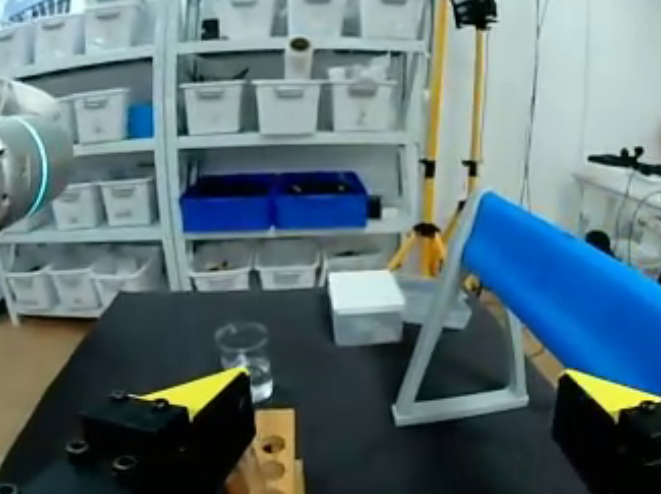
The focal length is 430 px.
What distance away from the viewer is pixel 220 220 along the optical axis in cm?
185.0

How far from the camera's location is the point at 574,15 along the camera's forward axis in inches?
85.00

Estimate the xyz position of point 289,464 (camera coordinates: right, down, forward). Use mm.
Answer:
(-38, 169, 306)

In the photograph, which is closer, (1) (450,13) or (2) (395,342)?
(2) (395,342)

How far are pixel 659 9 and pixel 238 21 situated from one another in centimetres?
297.6

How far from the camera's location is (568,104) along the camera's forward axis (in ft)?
7.730

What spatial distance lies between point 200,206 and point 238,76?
0.697 meters

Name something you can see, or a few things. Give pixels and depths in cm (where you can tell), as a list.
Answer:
- glass beaker (243, 348)
- white tip box (365, 303): 61.1 cm

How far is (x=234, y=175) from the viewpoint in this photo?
2383 mm

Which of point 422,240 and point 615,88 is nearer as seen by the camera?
point 422,240

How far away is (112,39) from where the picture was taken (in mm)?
1689

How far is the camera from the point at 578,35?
220.6 centimetres

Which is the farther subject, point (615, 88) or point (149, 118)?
point (615, 88)

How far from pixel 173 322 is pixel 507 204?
577mm

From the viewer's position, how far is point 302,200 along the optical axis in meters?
1.852

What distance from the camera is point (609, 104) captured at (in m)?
2.362

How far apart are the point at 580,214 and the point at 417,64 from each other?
1483 mm

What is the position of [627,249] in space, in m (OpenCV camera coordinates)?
(1.922, 0.034, 2.320)
